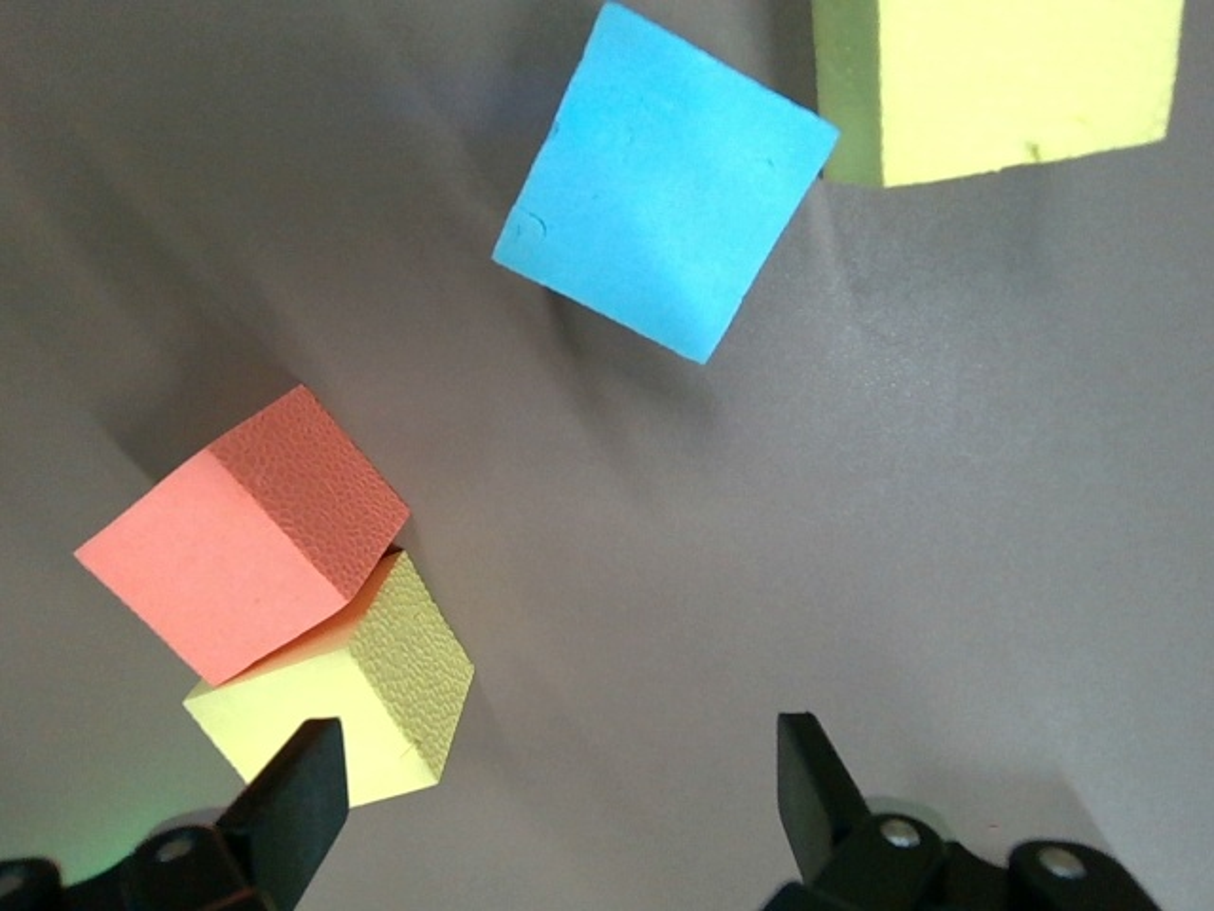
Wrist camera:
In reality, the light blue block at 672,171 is 5.6 centimeters wide.
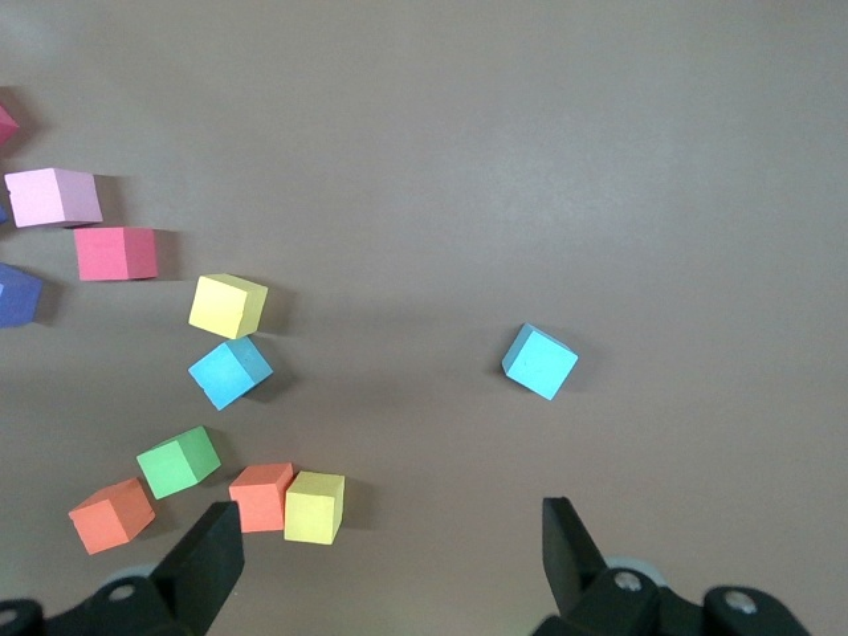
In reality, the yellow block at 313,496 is 7.1 centimeters wide.
